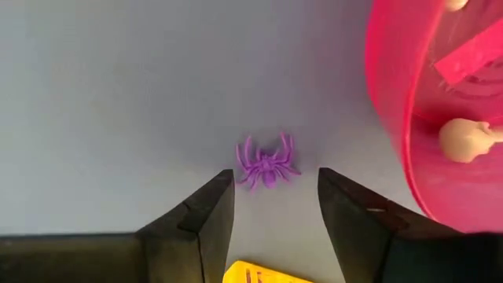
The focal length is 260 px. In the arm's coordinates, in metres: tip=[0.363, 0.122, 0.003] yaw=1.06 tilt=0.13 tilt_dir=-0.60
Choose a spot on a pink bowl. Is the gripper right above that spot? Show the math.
Pink bowl: pixel (440, 103)
Spot straight below the gripper: (273, 173)
Gap right in the image ≈ 0.062 m
Gap up in the image ≈ 0.035 m
Image right, in the arm's axes = (cos(yaw), sin(yaw)) = (cos(1.06), sin(1.06)) = (0.489, 0.872)
Image up, in the arm's axes = (-sin(yaw), cos(yaw)) = (-0.872, 0.489)
Move = gap right * image right + gap up * image up = 0.062 * (0.489, 0.872) + 0.035 * (-0.872, 0.489) = (0.000, 0.071) m
New position = tip + move = (0.363, 0.122) + (0.000, 0.071) = (0.363, 0.193) m
Distance to move = sqrt(0.000^2 + 0.071^2) = 0.071 m
Lined up (within 0.02 m)? 0.071 >= 0.02, so no
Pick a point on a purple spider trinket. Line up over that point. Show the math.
Purple spider trinket: pixel (267, 167)
Spot straight below the gripper: (273, 173)
Gap right in the image ≈ -0.003 m
Gap up in the image ≈ 0.003 m
Image right, in the arm's axes = (cos(yaw), sin(yaw)) = (cos(1.06), sin(1.06)) = (0.489, 0.872)
Image up, in the arm's axes = (-sin(yaw), cos(yaw)) = (-0.872, 0.489)
Move = gap right * image right + gap up * image up = -0.003 * (0.489, 0.872) + 0.003 * (-0.872, 0.489) = (-0.004, -0.001) m
New position = tip + move = (0.363, 0.122) + (-0.004, -0.001) = (0.359, 0.121) m
Distance to move = sqrt((-0.004)^2 + (-0.001)^2) = 0.004 m
Lined up already (within 0.02 m)? 0.004 < 0.02, so yes
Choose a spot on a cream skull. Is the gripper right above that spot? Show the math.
Cream skull: pixel (464, 140)
Spot straight below the gripper: (273, 173)
Gap right in the image ≈ 0.069 m
Gap up in the image ≈ 0.024 m
Image right, in the arm's axes = (cos(yaw), sin(yaw)) = (cos(1.06), sin(1.06)) = (0.489, 0.872)
Image up, in the arm's axes = (-sin(yaw), cos(yaw)) = (-0.872, 0.489)
Move = gap right * image right + gap up * image up = 0.069 * (0.489, 0.872) + 0.024 * (-0.872, 0.489) = (0.013, 0.072) m
New position = tip + move = (0.363, 0.122) + (0.013, 0.072) = (0.376, 0.194) m
Distance to move = sqrt(0.013^2 + 0.072^2) = 0.073 m
Lined up (within 0.02 m)? 0.073 >= 0.02, so no
